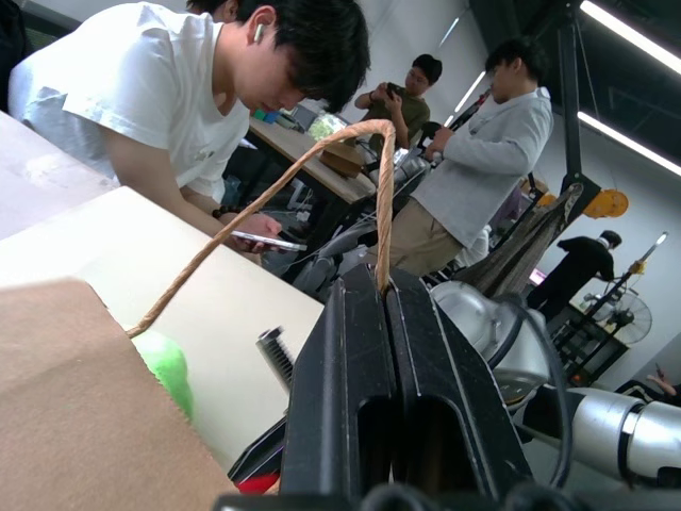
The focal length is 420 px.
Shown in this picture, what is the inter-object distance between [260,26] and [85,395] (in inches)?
27.52

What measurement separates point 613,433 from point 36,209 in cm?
54.3

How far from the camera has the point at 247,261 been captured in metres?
0.609

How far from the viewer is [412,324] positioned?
0.069 meters

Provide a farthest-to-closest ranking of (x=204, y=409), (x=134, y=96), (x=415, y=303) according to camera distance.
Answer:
(x=134, y=96)
(x=204, y=409)
(x=415, y=303)

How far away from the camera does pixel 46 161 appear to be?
487 mm

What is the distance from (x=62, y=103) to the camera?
65.0 cm

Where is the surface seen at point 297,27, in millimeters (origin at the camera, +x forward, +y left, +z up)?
(653, 67, 363)

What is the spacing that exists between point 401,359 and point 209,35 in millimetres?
785

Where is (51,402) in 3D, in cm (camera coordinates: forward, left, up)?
(12.4, 8.7, -4.4)

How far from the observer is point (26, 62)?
691 millimetres

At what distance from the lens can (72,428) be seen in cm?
12.2

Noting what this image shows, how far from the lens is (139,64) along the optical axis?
61.5 cm

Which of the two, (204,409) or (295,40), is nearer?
(204,409)

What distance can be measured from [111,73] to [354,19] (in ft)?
1.268

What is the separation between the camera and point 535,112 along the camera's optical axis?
1.400m

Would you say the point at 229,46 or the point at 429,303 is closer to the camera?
the point at 429,303

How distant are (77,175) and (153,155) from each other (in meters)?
0.176

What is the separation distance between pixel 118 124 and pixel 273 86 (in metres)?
0.256

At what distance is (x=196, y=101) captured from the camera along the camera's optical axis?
74.2 centimetres

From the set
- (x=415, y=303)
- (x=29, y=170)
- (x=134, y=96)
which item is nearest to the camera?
(x=415, y=303)

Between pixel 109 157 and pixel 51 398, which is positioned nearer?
pixel 51 398

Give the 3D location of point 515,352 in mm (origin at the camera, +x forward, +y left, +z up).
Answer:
(289, -122, -66)
